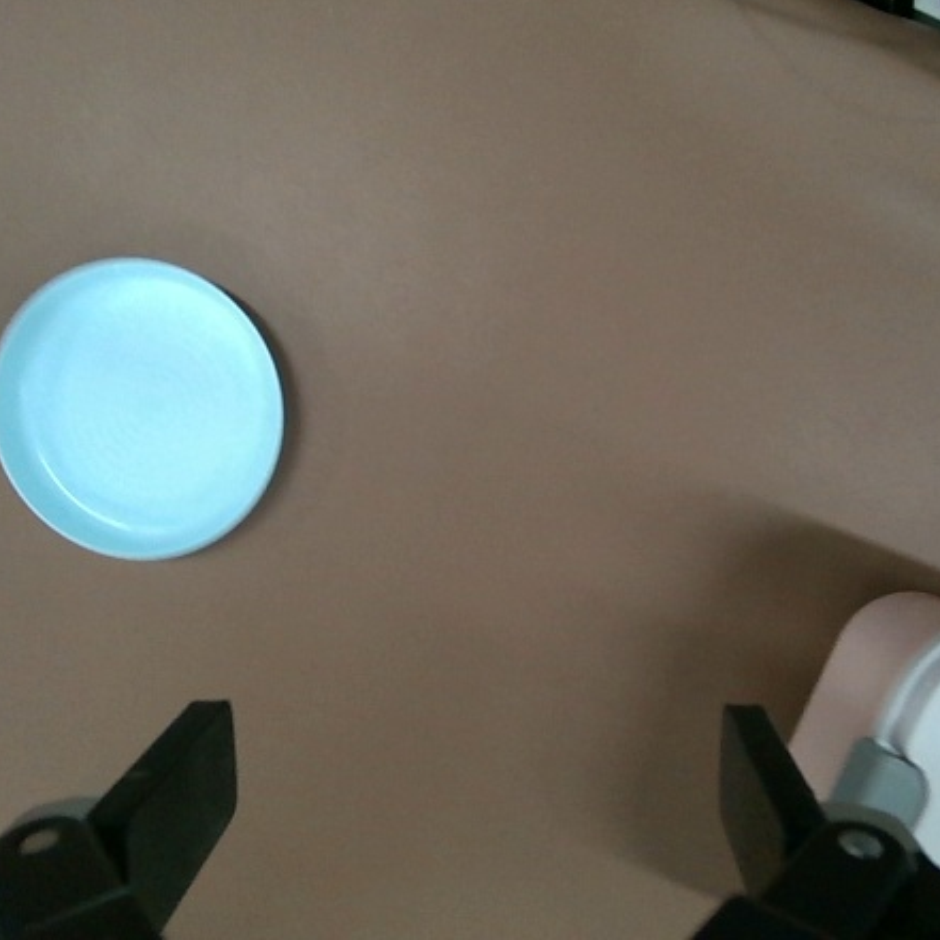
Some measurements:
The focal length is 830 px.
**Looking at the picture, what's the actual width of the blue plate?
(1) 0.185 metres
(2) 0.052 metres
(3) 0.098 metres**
1

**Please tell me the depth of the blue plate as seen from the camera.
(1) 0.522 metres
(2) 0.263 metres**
1

